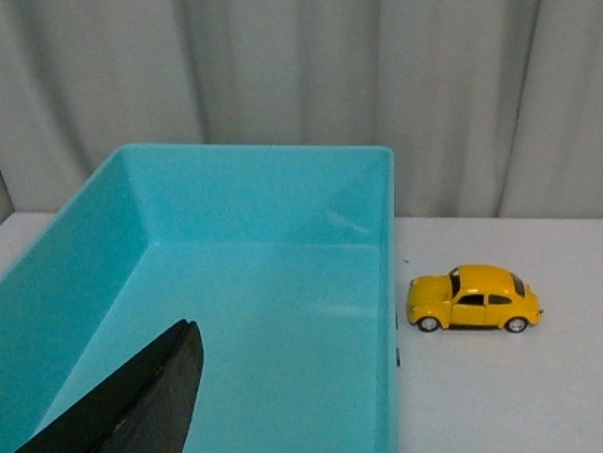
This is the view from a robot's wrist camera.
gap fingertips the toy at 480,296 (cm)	36.0
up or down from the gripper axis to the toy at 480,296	down
